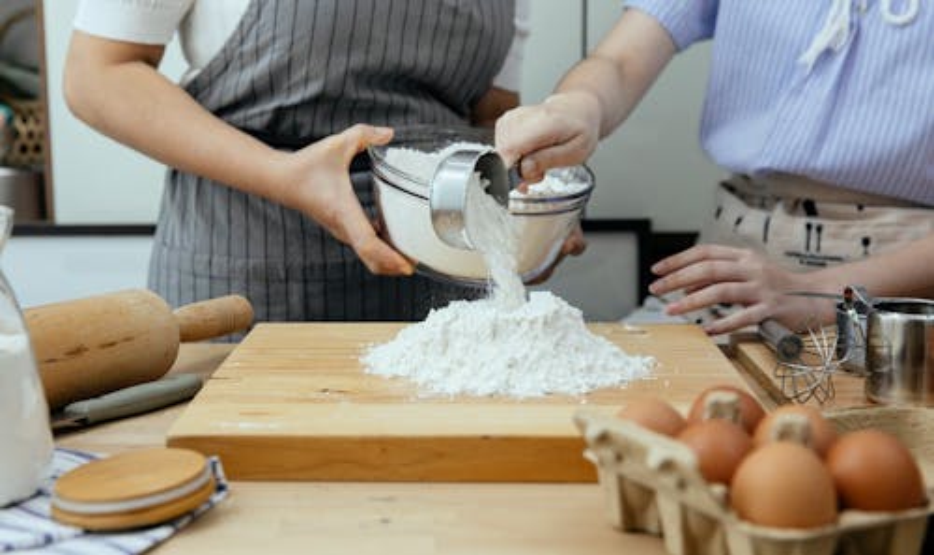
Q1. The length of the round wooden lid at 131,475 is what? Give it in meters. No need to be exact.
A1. 0.09 m

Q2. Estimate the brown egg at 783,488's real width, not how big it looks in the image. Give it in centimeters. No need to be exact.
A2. 4 cm

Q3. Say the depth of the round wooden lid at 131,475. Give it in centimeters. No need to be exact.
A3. 105 cm

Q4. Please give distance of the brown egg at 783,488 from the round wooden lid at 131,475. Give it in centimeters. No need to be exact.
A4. 38 cm

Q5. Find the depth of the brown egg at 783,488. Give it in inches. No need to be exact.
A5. 36 in

